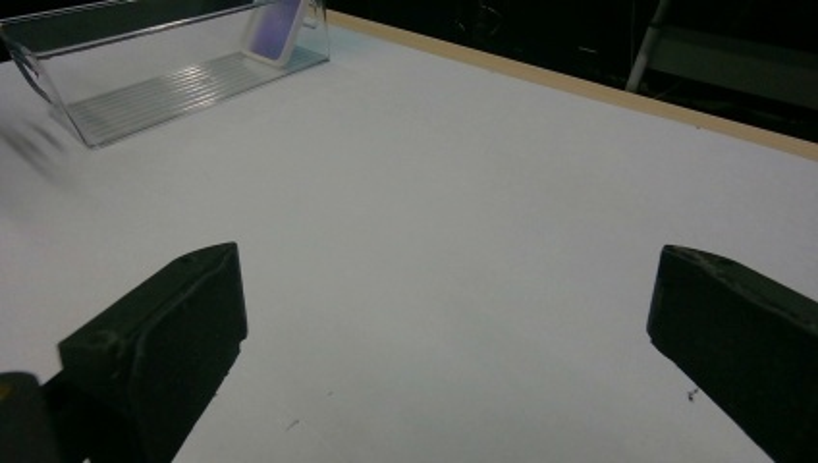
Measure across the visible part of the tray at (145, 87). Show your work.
Actual size ≈ 26.3 cm
Edge pixels: (31, 85), (327, 33)
Size in pixels = √((327 - 31)² + (85 - 33)²) = 301 px
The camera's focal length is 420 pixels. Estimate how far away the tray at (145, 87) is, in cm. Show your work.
Depth = focal length × actual size / size in pixels = 420 × 26.3 / 301 = 36.7 cm
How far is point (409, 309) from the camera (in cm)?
21.6
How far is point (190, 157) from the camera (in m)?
0.32
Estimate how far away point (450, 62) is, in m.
0.46
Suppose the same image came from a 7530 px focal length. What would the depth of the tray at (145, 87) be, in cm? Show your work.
Depth = focal length × actual size / size in pixels = 7530 × 26.3 / 301 = 657.9 cm
